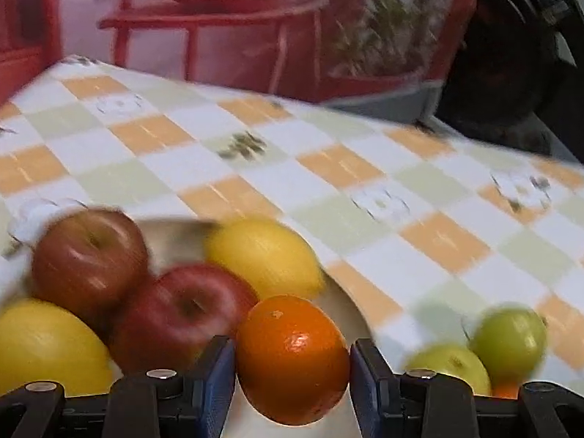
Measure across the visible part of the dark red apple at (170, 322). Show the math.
Physical span: about 5.9 cm
Opposite edges: (117, 364), (234, 274)
Span in pixels = sqrt((234 - 117)^2 + (364 - 274)^2) = 148 px
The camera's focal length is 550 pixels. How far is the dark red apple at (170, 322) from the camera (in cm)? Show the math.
Distance = focal length * physical span / span in pixels = 550 * 5.9 / 148 = 21.9 cm
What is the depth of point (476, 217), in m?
0.390
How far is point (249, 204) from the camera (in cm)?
35.7
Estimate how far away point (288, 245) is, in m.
0.257
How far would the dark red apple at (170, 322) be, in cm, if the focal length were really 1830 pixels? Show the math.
Distance = focal length * physical span / span in pixels = 1830 * 5.9 / 148 = 73.0 cm
